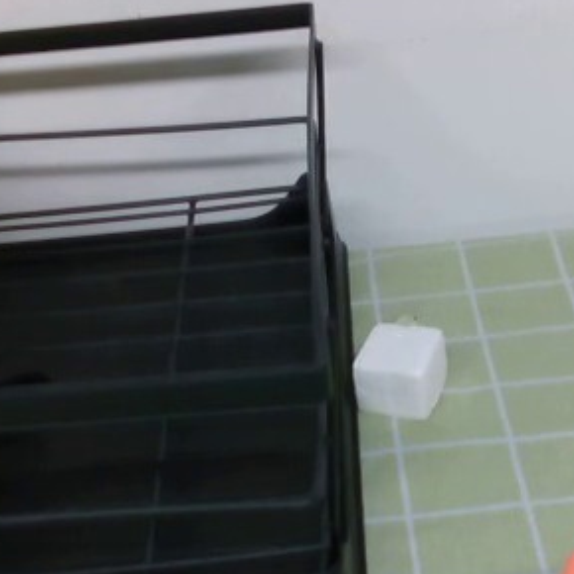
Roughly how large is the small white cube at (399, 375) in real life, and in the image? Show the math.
True size ≈ 4.6 cm
Opposite edges: (397, 415), (403, 324)
Apparent size = sqrt((403 - 397)^2 + (415 - 324)^2) = 91 px
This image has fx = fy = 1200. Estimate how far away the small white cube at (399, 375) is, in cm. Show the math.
Depth = focal length * true size / apparent size = 1200 * 4.6 / 91 = 60.7 cm
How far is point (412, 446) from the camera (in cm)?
56.8
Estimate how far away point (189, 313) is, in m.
0.63
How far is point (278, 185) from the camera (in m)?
0.71
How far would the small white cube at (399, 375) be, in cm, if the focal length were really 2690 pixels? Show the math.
Depth = focal length * true size / apparent size = 2690 * 4.6 / 91 = 136.0 cm
